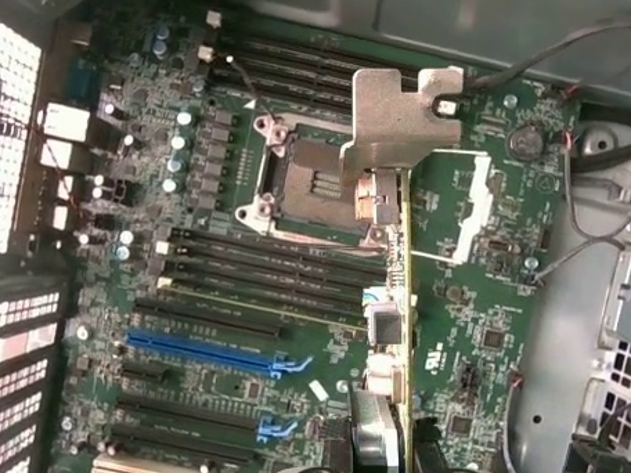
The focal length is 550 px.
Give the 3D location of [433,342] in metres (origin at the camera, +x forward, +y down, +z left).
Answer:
(0.336, 0.067, -0.075)

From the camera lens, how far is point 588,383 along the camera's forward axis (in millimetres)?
347

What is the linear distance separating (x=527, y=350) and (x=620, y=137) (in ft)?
0.504

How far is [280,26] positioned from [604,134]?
0.716ft

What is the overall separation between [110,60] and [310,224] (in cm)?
15.7

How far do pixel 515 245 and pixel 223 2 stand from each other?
0.228m

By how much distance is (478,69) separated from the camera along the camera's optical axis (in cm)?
33.2

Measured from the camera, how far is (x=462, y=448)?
1.095ft

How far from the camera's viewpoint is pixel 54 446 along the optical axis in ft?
1.130

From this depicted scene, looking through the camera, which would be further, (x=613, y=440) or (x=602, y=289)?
(x=602, y=289)

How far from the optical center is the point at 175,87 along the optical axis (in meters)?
0.343

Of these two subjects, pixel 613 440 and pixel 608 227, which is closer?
pixel 613 440

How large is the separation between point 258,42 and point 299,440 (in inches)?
9.74

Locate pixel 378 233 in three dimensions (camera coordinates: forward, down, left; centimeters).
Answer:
(31.8, -0.2, -3.7)

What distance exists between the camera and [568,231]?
0.338m

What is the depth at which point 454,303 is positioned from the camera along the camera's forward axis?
0.336 metres

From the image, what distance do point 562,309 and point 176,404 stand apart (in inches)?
10.15

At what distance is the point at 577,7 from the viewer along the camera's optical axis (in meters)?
0.244

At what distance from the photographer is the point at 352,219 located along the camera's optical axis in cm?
33.5

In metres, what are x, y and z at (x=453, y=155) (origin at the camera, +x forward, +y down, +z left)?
(0.336, -0.050, -0.085)
